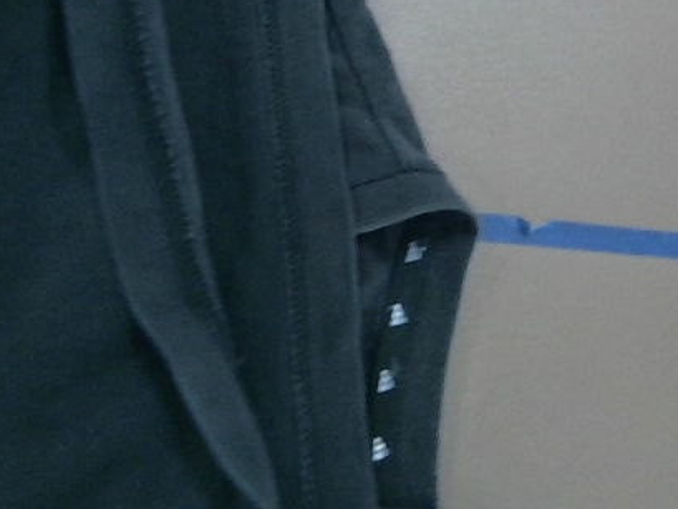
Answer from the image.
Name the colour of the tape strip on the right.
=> Blue
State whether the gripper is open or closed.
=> No gripper is visible in the photo, so this can't be told.
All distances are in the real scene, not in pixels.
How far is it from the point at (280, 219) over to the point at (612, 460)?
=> It's about 13.5 centimetres.
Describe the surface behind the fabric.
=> It is a plain, light tan surface with a strip of tape on it.
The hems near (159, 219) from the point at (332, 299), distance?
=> approx 5.4 centimetres
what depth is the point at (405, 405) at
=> Somewhere near 23.5 centimetres.
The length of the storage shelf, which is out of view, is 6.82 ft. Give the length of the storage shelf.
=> 6.82 ft
